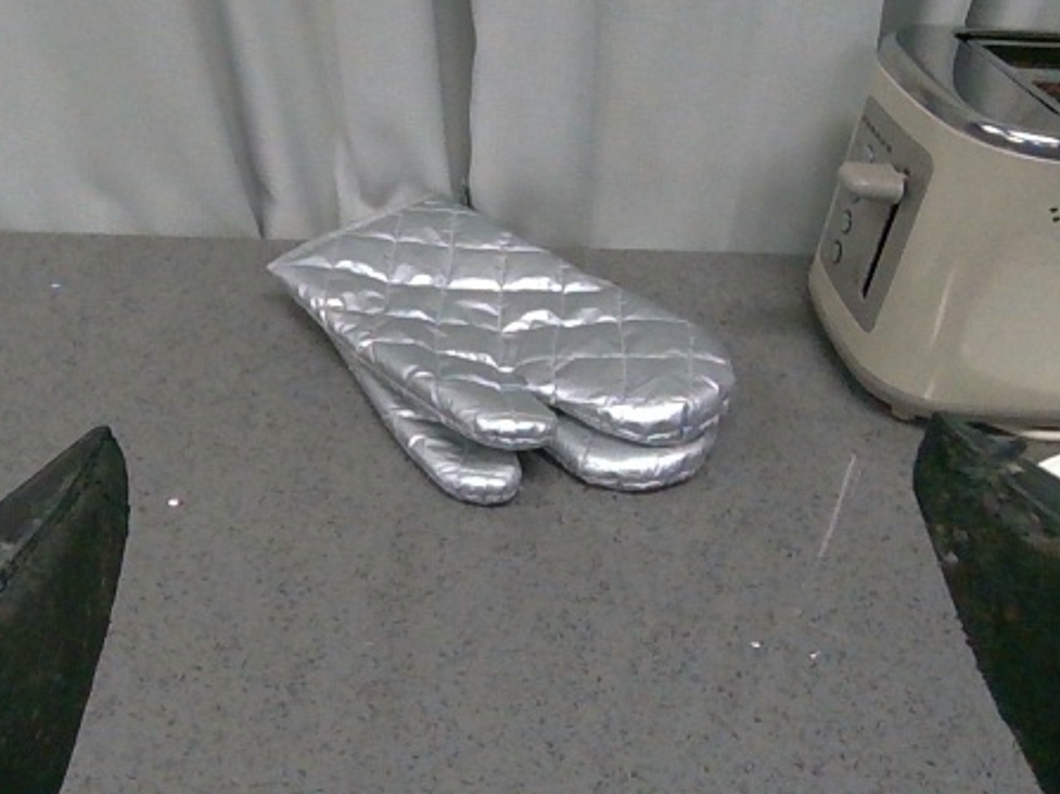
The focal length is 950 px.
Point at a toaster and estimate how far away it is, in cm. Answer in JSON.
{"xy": [994, 280], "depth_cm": 47.4}
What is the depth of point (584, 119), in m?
0.635
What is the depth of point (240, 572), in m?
0.441
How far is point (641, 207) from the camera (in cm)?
68.4
